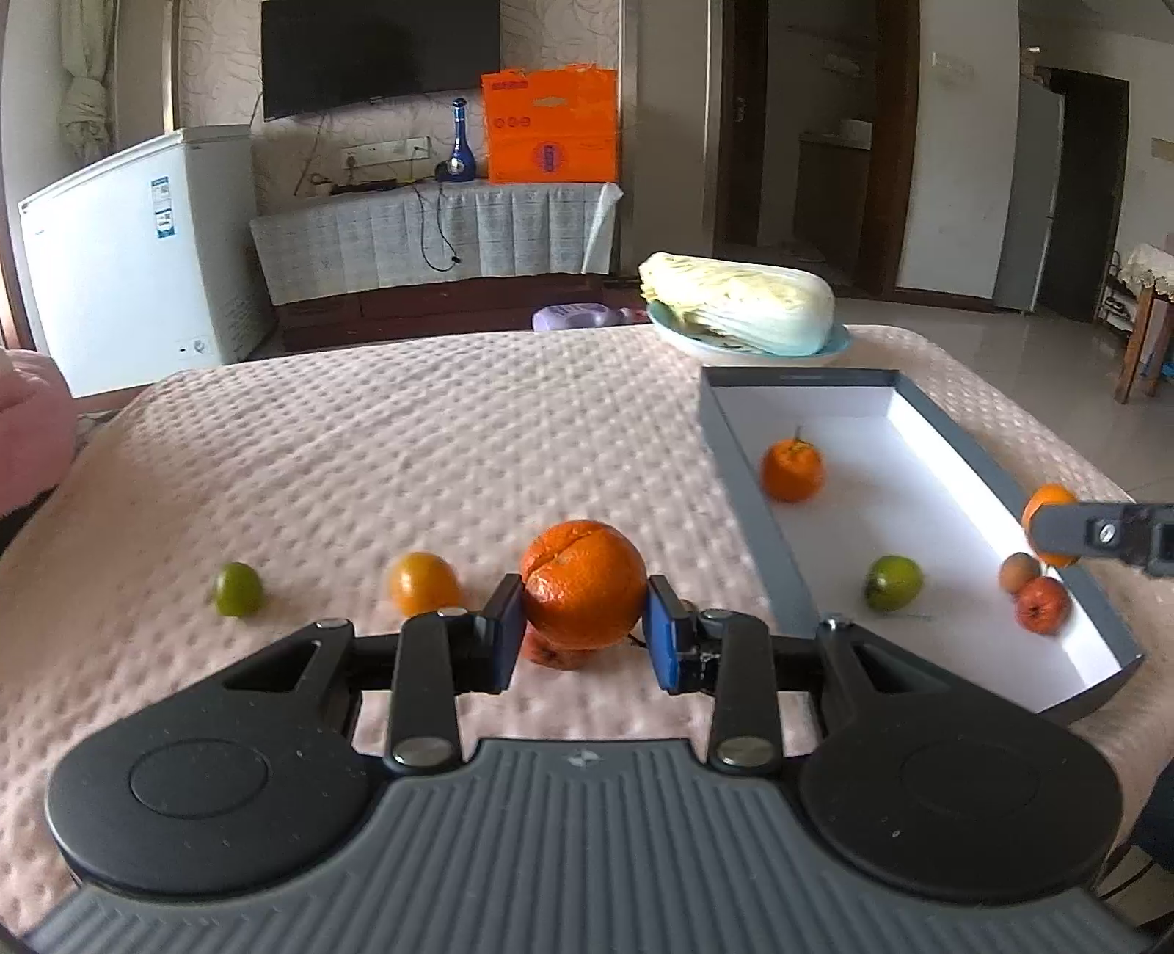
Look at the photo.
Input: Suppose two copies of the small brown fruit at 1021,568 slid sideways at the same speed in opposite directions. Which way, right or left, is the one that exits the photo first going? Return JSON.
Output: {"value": "right"}
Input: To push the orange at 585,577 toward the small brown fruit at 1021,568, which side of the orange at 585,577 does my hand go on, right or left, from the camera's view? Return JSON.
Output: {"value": "left"}
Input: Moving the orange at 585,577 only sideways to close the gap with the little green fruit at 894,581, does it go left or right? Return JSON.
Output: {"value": "right"}
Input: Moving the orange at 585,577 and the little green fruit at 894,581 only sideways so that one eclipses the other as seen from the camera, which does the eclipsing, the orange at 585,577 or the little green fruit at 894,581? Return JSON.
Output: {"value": "the orange"}
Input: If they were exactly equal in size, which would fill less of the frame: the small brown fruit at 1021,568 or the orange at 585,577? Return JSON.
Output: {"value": "the small brown fruit"}
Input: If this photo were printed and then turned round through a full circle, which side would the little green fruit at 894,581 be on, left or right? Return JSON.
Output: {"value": "right"}
